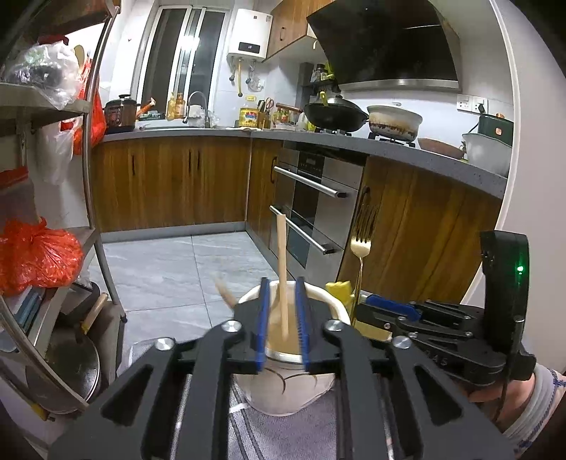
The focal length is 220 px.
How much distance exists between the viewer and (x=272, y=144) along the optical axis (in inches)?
45.47

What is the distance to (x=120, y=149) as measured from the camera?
105.4cm

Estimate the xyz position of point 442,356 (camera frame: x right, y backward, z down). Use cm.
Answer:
(10.7, -9.6, 8.2)

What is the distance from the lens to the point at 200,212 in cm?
150.7

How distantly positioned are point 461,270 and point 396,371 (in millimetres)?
466

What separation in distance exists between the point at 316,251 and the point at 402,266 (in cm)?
40.8

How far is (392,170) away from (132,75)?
6.464 feet

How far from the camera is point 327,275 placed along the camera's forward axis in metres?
0.813

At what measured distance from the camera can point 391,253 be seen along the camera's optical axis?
0.539 metres

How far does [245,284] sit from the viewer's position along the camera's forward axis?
45.84 inches

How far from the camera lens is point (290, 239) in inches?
41.66

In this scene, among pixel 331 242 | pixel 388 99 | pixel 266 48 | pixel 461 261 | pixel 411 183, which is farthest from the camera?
pixel 266 48

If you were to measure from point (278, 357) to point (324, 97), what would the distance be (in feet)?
3.328

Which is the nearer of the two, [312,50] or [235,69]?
[312,50]

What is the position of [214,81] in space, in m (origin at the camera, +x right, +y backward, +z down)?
(-0.603, -1.592, -1.393)

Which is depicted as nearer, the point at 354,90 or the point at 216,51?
the point at 354,90

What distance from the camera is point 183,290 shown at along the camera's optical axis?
1.031 meters
